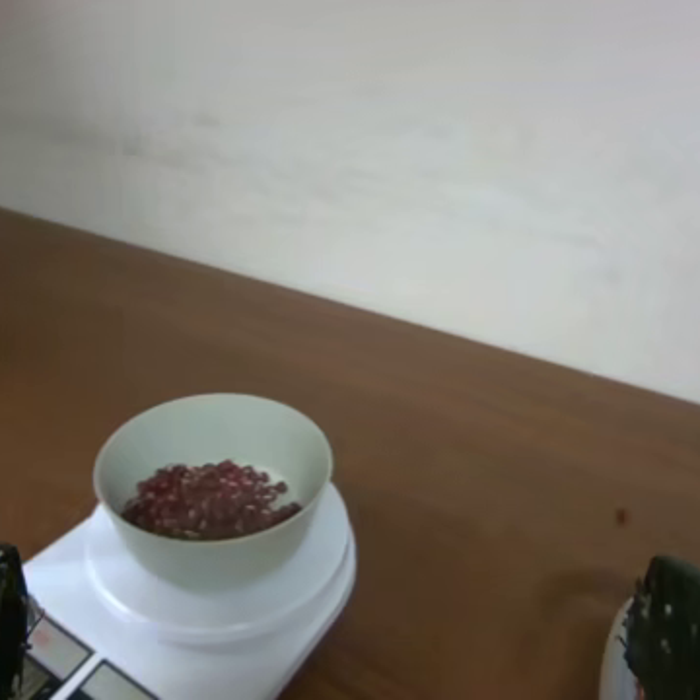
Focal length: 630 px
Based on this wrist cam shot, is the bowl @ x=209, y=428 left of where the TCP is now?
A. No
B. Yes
B.
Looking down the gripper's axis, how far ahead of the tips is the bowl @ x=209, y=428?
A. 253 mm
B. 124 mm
A.
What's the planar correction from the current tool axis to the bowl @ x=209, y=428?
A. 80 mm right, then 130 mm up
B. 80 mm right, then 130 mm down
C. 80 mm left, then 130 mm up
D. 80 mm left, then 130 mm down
D.
